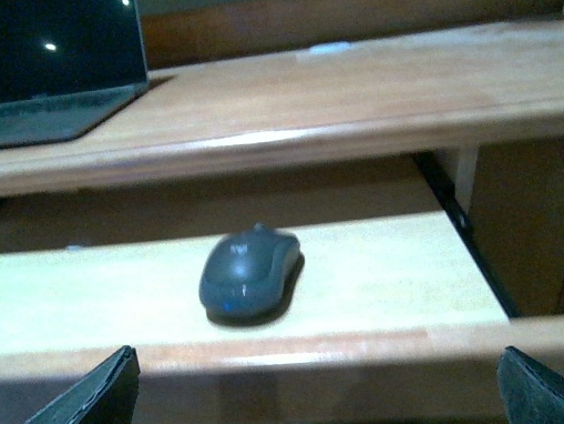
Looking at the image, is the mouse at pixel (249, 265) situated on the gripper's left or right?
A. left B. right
A
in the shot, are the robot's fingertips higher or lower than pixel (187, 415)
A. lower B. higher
B
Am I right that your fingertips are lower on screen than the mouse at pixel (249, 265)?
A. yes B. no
A
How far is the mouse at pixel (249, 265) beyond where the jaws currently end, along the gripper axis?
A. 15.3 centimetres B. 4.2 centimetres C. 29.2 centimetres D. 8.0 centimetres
A
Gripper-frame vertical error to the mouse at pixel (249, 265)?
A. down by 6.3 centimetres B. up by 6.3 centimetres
A
